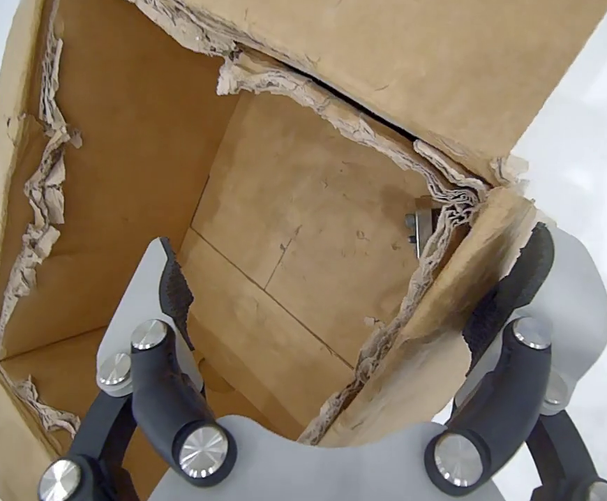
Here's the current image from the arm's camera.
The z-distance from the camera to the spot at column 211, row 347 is 0.37 m.
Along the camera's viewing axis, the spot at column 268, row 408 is 0.34 m out.
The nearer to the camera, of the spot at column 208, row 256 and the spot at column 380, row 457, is the spot at column 380, row 457.
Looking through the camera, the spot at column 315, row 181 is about 0.28 m away.
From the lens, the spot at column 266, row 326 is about 0.33 m away.
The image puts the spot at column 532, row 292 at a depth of 0.07 m.
